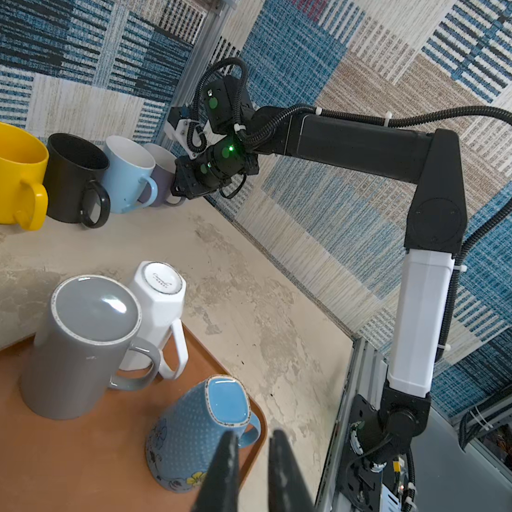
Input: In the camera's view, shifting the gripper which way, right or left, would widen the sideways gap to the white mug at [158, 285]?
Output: Right
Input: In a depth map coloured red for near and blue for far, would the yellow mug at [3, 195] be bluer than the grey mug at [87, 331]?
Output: Yes
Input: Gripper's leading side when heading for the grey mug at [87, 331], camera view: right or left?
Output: Left
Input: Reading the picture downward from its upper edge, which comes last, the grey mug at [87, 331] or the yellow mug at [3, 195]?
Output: The grey mug
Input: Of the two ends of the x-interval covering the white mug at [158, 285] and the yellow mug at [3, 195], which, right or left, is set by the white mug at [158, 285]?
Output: Right
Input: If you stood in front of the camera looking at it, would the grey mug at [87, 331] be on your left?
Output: No
